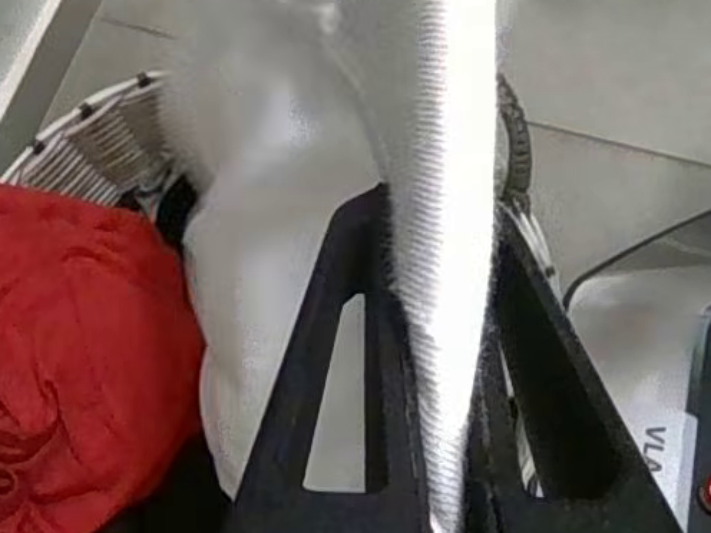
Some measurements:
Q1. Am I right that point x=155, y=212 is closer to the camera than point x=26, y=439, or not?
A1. no

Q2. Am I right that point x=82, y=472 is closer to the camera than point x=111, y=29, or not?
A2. yes

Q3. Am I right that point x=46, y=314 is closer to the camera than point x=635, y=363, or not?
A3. yes

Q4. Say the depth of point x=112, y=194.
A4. Looking through the camera, point x=112, y=194 is about 65.8cm away.

